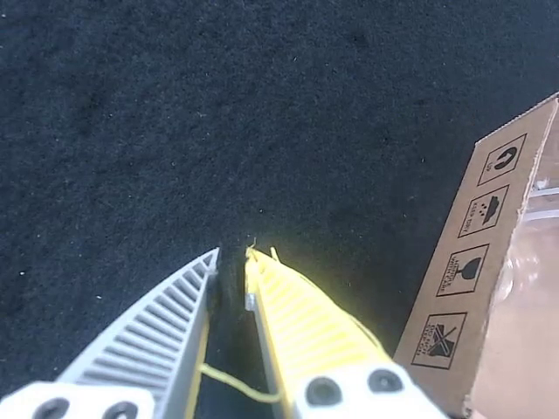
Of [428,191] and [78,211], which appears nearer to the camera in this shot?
[78,211]

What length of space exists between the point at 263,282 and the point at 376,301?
8.2cm

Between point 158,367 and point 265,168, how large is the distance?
11.6cm

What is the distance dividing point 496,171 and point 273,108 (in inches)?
4.31

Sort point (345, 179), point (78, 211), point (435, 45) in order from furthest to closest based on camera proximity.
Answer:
point (435, 45), point (345, 179), point (78, 211)

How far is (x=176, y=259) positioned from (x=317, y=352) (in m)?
0.09

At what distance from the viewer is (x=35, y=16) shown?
7.09 inches

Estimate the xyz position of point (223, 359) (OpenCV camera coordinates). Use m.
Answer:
(-0.018, 0.060, 0.156)

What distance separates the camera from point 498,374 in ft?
0.61

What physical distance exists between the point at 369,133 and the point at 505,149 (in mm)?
64

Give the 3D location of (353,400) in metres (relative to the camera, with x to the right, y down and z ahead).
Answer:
(0.015, 0.036, 0.073)

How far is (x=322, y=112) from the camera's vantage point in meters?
0.21

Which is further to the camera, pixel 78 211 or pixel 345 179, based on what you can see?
pixel 345 179

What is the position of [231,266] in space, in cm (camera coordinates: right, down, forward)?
(-1.6, 2.6, 16.8)

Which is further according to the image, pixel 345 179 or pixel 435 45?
pixel 435 45

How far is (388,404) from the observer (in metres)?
0.07

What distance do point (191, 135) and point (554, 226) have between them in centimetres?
20.7

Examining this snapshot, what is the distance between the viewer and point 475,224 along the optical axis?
175mm

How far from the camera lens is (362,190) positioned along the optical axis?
0.20m

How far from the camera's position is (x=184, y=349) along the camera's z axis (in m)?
0.09

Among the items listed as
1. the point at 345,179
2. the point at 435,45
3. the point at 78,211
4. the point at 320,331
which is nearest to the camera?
the point at 320,331

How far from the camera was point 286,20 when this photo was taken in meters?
0.22

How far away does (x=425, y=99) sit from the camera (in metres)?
0.23
